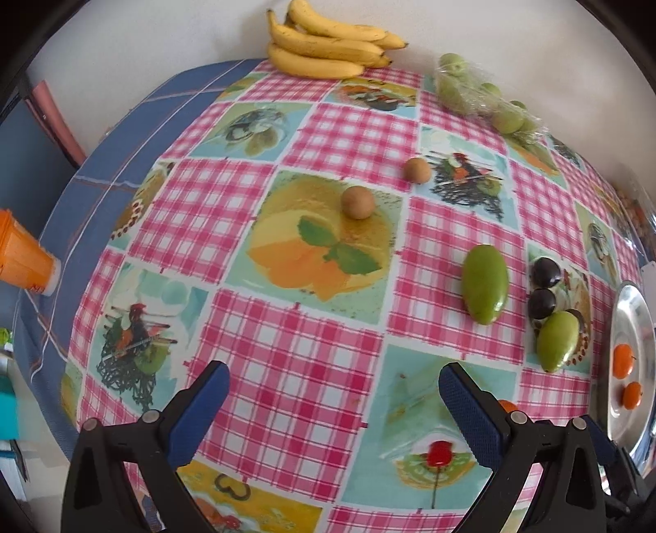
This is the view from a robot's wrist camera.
So which is further, the spot at pixel x=409, y=342 or the spot at pixel x=474, y=183?
=> Comparing how far the spot at pixel x=409, y=342 and the spot at pixel x=474, y=183 are from the camera, the farther is the spot at pixel x=474, y=183.
Depth of the spot at pixel x=409, y=240 from the viewer?
=> From where the picture was taken, the spot at pixel x=409, y=240 is about 7.4 inches away.
Which object has the greater depth, the spot at pixel x=170, y=445 or the spot at pixel x=428, y=408?
=> For the spot at pixel x=170, y=445 versus the spot at pixel x=428, y=408, the deeper object is the spot at pixel x=428, y=408.
